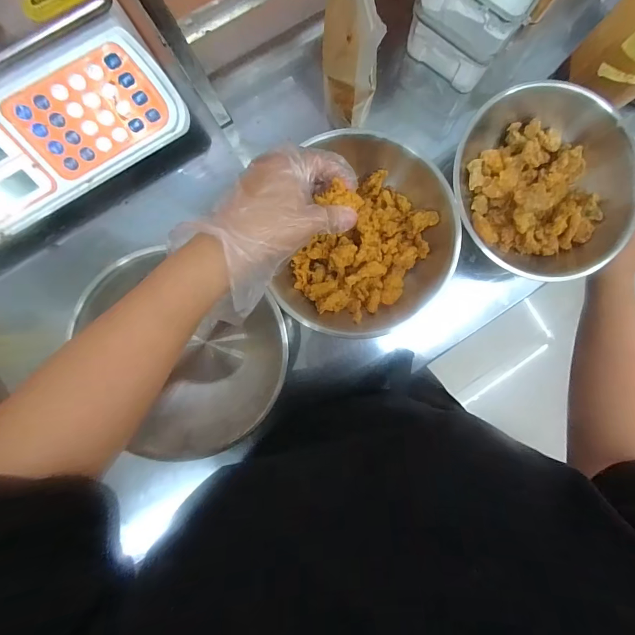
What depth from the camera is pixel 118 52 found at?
36.0 cm

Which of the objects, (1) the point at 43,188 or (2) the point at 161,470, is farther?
(2) the point at 161,470

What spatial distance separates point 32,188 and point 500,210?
1.582 ft

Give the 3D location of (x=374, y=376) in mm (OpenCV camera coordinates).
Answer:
(68, 65, 433)

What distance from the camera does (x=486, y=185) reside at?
1.313 ft

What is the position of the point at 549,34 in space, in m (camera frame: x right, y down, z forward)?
(0.342, -0.416, 0.497)

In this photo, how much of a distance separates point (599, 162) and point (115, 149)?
51.5cm

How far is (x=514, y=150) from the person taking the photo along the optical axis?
39.7 cm

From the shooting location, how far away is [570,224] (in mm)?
385

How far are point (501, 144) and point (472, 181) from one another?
5.9 centimetres

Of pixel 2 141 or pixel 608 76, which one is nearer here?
pixel 608 76

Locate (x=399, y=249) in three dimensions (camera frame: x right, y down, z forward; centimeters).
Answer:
(9.2, -7.5, 40.1)

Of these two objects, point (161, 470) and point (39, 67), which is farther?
point (161, 470)

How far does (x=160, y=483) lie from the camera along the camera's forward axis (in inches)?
17.41

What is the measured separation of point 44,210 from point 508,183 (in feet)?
1.58

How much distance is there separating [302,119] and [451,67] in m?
0.40

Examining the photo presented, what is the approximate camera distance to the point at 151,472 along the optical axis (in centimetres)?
43.9

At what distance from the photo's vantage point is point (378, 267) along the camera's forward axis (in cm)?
39.7

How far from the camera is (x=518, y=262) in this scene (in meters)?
0.42

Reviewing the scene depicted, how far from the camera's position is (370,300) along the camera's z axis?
0.40 metres

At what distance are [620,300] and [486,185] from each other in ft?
0.63
